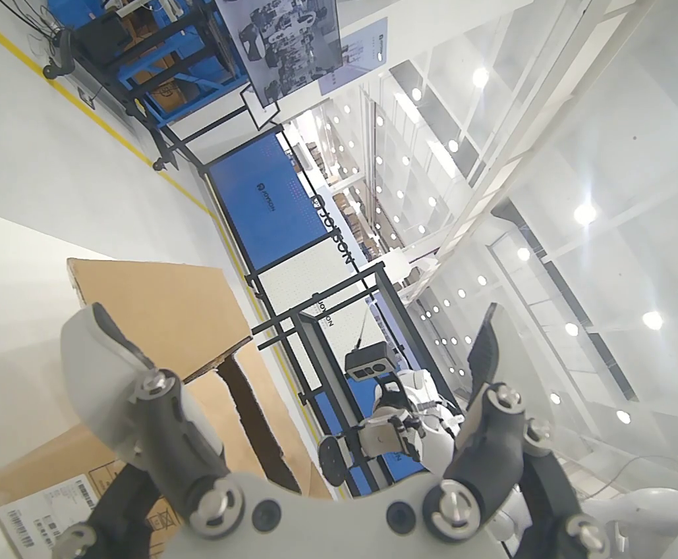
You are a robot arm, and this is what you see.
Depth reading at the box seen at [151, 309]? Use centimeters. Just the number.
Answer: 28
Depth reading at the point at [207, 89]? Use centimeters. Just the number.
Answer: 296
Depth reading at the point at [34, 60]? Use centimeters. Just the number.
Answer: 162
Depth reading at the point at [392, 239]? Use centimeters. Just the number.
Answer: 676
